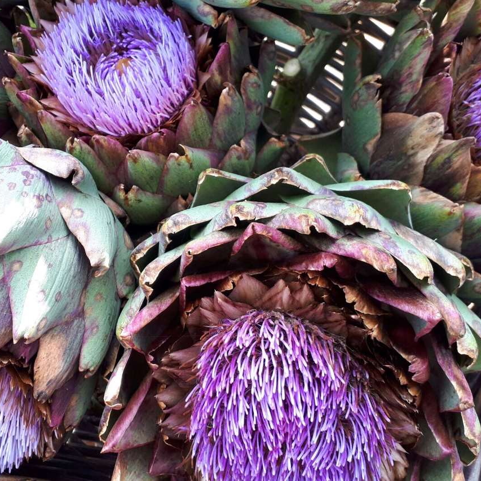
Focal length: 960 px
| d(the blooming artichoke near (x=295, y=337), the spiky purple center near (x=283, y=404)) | 2.6 centimeters |
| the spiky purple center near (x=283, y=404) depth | 35.2 centimeters |
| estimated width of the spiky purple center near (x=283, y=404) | 7.7 centimeters |
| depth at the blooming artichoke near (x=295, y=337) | 34.8 centimeters |
